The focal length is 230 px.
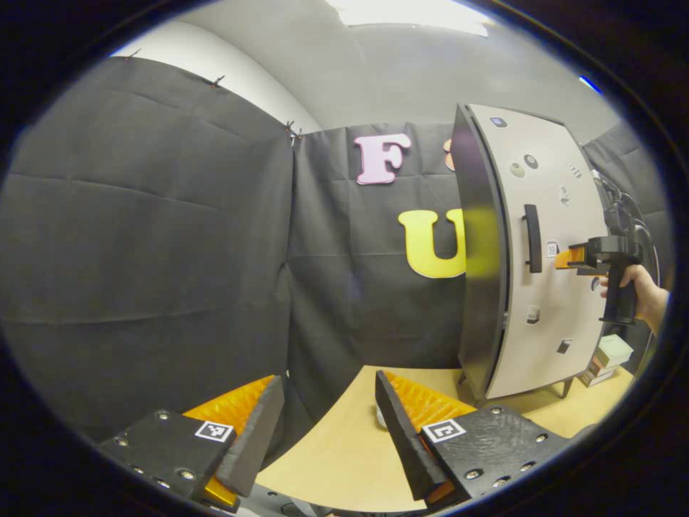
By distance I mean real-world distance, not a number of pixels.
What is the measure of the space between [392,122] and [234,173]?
0.909m

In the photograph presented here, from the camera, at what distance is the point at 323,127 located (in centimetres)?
271.4

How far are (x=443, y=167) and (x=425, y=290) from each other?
2.185 feet

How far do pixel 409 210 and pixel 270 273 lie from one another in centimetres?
69.9

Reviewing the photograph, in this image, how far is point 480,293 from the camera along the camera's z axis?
0.551 metres

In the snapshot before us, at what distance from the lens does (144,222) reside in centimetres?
44.6

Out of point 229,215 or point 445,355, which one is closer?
point 229,215

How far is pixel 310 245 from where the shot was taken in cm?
106.4

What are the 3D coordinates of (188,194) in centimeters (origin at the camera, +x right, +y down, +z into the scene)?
(-49.8, -23.7, 58.9)

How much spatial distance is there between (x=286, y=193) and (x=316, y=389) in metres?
1.192

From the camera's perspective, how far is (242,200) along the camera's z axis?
2.744ft

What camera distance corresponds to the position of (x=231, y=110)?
72.1 centimetres

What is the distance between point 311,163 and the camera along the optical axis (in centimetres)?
113.5

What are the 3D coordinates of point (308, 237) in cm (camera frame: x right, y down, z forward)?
(-17.1, -11.4, 107.2)

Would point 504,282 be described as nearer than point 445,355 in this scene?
Yes

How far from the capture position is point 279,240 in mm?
1054

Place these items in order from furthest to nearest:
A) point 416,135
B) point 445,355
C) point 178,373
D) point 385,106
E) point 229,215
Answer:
point 385,106 → point 416,135 → point 445,355 → point 229,215 → point 178,373

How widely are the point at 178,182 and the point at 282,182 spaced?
1.941 feet

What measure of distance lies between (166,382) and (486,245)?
0.994 m

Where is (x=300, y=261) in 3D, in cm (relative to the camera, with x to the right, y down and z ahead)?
(-20.7, 1.3, 106.4)

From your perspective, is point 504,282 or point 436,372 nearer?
point 504,282

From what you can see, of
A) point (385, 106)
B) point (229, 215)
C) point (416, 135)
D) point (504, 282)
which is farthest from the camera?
point (385, 106)

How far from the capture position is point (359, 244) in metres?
1.025
